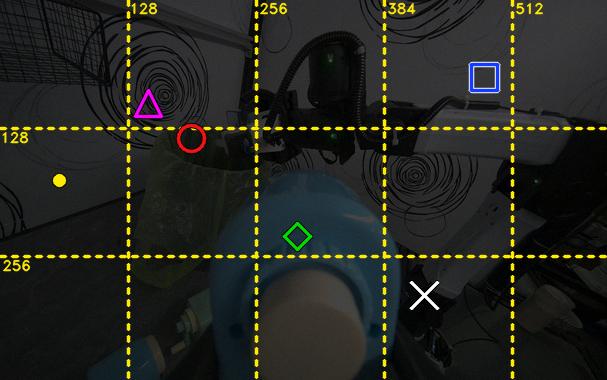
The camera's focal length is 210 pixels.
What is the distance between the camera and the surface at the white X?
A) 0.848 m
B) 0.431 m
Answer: B) 0.431 m
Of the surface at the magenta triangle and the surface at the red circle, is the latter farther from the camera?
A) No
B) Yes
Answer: A) No
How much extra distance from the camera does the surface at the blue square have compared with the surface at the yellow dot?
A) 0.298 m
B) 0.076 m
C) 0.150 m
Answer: B) 0.076 m
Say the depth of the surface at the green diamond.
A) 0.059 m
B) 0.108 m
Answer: A) 0.059 m
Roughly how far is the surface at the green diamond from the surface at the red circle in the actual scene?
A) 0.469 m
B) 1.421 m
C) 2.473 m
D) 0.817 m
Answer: A) 0.469 m
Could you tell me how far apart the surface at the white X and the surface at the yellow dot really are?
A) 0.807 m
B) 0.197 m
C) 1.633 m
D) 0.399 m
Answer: A) 0.807 m
